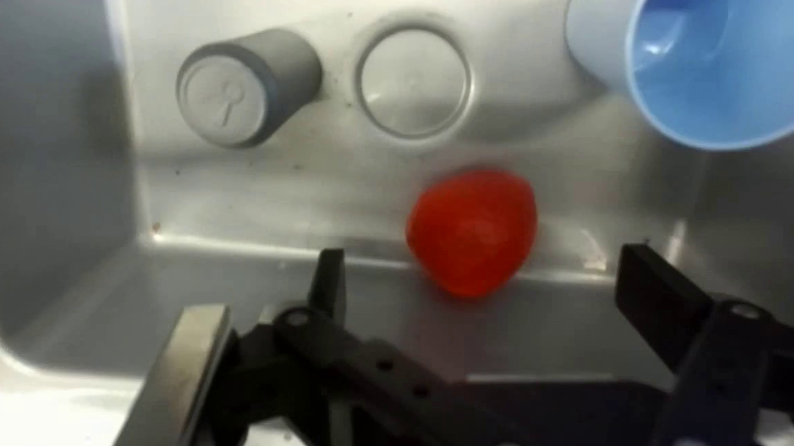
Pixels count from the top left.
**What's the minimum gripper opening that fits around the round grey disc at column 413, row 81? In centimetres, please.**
4.0cm

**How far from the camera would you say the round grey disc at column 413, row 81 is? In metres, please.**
0.182m

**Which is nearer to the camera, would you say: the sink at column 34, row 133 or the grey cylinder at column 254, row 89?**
the grey cylinder

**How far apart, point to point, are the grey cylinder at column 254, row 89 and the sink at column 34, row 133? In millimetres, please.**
76mm

